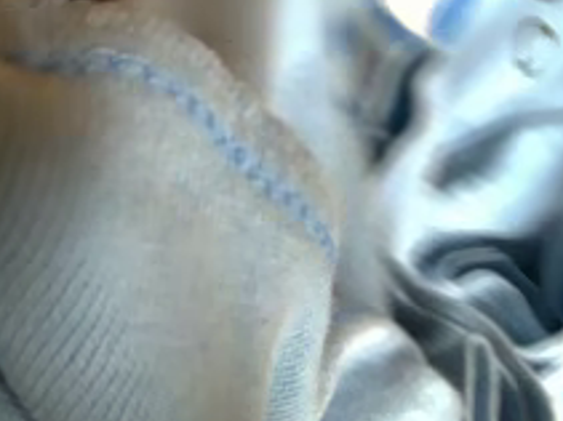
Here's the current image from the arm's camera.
The depth of the spot at pixel (302,270) is three inches.
In terms of distance to the camera, between the spot at pixel (492,267) and the spot at pixel (289,249) the larger belongs to the spot at pixel (492,267).
For the spot at pixel (486,273) versus the spot at pixel (126,259), the deeper object is the spot at pixel (486,273).
The distance from the camera to the spot at pixel (246,281) is three inches.
